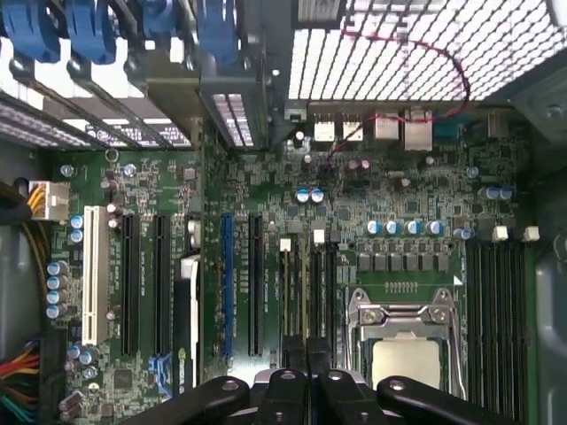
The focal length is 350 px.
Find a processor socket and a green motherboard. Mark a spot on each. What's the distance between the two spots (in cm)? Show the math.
Processor socket: pixel (402, 353), depth ≈ 22.3 cm
Green motherboard: pixel (266, 190), depth ≈ 23.3 cm
Offset in the image plane ≈ 13.6 cm
Depth offset = 23.3 − 22.3 = 1.0 cm
Straight-line distance = √(offset in the image plane² + depth offset²) = √(13.6² + 1.0²) = 13.6 cm
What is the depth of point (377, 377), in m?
0.22
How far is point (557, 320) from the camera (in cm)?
22.0
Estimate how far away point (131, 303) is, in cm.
22.1
